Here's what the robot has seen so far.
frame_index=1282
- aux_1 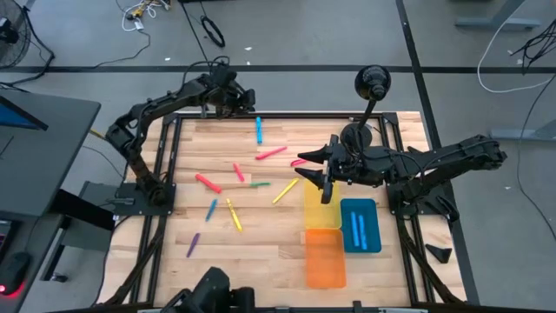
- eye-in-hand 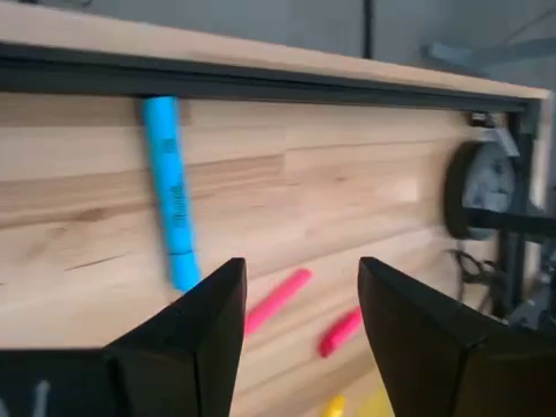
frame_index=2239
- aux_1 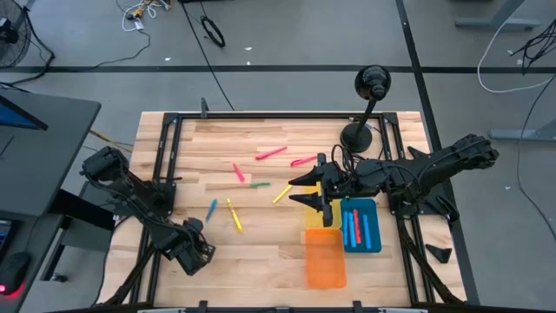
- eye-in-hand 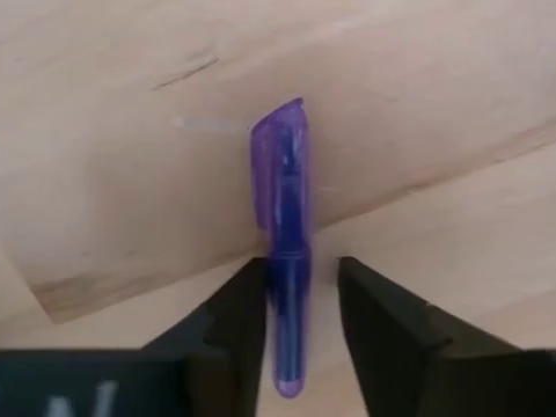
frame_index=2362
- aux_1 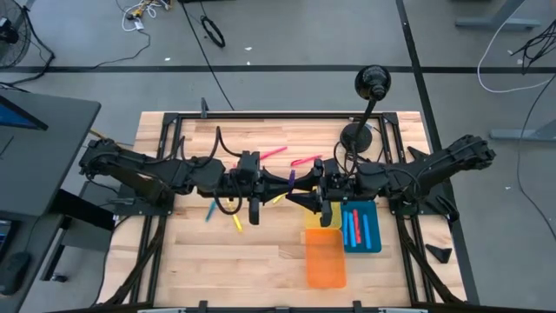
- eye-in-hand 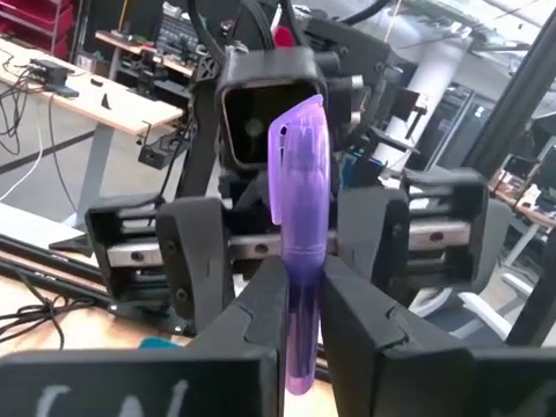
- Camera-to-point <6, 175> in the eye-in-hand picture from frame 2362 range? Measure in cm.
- 234 cm
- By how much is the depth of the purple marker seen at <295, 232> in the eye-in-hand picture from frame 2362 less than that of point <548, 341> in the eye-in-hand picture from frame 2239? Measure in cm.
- 3 cm
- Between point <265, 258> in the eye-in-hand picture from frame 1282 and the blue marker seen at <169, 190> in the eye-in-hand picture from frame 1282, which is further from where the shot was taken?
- point <265, 258> in the eye-in-hand picture from frame 1282
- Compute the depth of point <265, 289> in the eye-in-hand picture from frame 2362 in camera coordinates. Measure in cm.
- 8 cm
